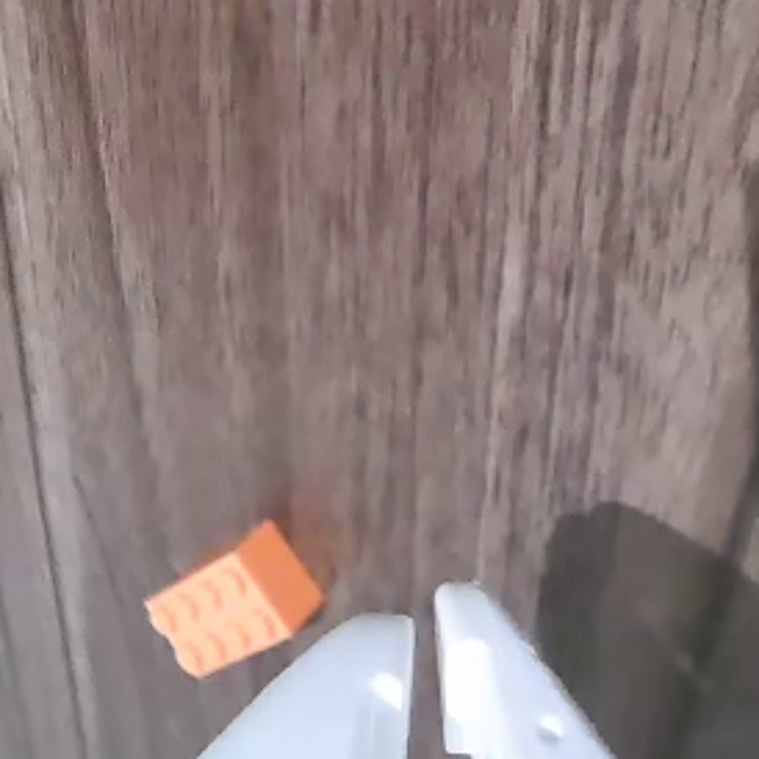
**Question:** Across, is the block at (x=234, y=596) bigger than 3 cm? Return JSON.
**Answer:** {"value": false}

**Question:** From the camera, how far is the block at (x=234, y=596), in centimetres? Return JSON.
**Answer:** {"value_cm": 17.4}

